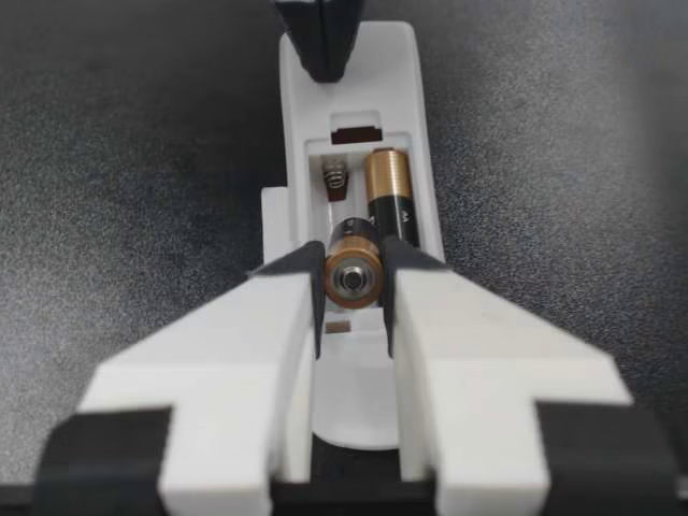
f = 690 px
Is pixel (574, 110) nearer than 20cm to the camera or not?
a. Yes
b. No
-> b.
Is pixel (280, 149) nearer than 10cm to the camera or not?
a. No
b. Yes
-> a.
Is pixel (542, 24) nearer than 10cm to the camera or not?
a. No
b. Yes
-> a.
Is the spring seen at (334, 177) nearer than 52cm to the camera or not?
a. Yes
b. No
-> a.
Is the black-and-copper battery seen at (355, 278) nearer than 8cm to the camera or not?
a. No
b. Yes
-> a.
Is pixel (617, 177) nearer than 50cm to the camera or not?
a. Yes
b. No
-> a.
